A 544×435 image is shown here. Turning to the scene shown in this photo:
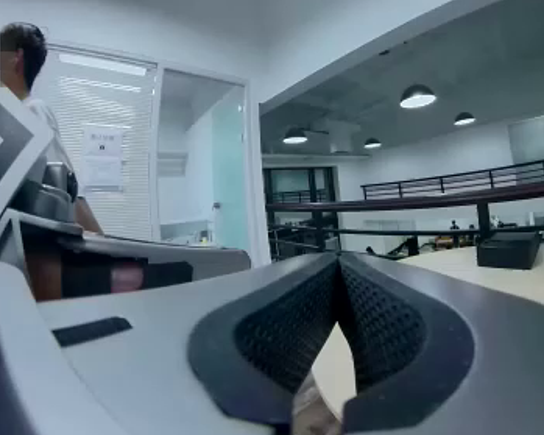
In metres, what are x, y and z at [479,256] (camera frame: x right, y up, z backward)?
(0.728, -0.201, -0.676)

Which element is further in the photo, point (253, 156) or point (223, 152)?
point (223, 152)

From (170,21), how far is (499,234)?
10.070 feet

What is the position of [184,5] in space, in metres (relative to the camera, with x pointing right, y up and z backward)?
(-1.092, 2.059, -1.863)

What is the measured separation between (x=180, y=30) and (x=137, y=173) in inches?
56.92

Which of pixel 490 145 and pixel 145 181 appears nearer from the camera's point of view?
pixel 145 181

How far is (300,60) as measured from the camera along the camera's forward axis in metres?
1.887

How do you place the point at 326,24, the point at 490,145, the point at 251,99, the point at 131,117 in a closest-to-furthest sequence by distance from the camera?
the point at 326,24 → the point at 131,117 → the point at 251,99 → the point at 490,145

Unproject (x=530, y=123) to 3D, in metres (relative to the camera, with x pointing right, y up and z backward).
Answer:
(6.312, 1.858, -3.238)

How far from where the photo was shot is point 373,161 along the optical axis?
7157 millimetres

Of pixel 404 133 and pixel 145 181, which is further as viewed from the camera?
pixel 404 133

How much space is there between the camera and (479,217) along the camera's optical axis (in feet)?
3.207

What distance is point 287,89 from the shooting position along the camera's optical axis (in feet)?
6.983

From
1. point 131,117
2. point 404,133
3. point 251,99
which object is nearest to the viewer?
point 131,117

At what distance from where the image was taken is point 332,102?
17.722 feet

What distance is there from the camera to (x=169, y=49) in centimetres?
191.7

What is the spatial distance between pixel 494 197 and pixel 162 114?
2851mm

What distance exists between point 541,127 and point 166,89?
7.672 meters

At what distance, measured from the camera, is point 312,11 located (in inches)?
64.55

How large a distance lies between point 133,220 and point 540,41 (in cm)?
692.8

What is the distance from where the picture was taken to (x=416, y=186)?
6.197m

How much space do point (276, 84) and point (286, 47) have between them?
416 mm

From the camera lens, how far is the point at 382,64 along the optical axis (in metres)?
3.539
